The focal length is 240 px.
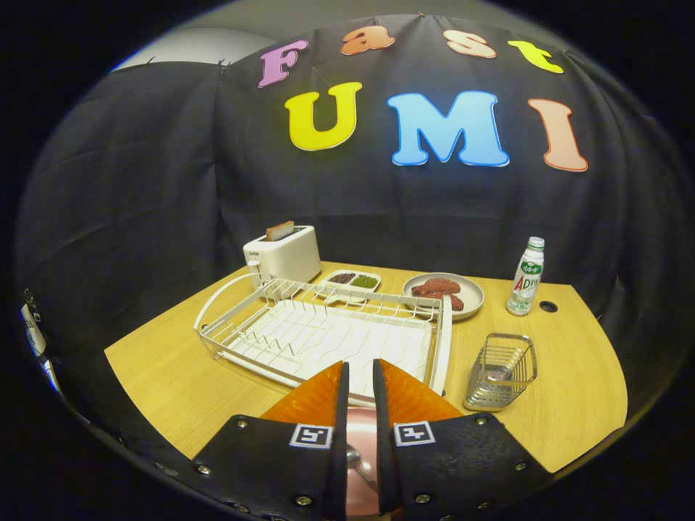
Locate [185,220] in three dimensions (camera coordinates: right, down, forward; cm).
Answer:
(-67.1, -19.7, 80.5)

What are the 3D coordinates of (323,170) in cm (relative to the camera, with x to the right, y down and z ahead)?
(-8.5, -35.0, 74.9)

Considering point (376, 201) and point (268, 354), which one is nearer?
point (268, 354)

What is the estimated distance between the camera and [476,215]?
2.003ft

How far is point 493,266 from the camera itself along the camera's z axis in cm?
63.6

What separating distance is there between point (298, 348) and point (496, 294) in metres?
0.519

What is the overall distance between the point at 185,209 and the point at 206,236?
175 mm

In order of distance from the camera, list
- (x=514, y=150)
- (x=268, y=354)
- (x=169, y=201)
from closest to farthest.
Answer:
(x=268, y=354)
(x=514, y=150)
(x=169, y=201)

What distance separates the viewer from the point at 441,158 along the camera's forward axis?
0.590 meters

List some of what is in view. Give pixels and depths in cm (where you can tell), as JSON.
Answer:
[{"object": "dish rack", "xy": [325, 333], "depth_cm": 44.4}, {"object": "pink plate", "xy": [361, 433]}]

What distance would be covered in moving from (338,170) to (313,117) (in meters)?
0.256

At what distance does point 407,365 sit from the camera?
0.337m

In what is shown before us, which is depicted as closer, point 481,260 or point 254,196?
point 481,260

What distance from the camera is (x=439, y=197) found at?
640mm

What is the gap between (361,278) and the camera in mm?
672

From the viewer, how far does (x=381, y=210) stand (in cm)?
72.6

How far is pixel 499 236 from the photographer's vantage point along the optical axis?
598 mm

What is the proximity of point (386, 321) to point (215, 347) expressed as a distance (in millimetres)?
363
